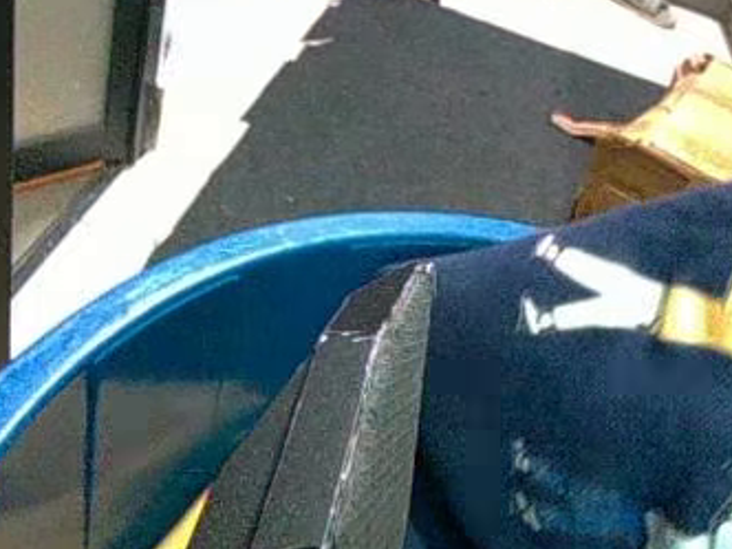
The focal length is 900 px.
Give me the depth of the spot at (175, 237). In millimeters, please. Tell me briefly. Measured from the camera, the spot at (175, 237) is 995 millimeters away.
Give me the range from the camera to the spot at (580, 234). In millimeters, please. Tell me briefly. Along the camera's viewing axis, the spot at (580, 234) is 230 millimeters out.
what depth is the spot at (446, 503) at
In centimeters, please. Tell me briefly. In this image, the depth of the spot at (446, 503) is roughly 24.7 centimeters.
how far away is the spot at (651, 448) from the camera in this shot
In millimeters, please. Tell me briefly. The spot at (651, 448) sits 212 millimeters from the camera.
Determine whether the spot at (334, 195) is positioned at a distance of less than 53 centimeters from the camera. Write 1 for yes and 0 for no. 0
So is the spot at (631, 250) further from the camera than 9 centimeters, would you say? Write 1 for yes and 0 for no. 1
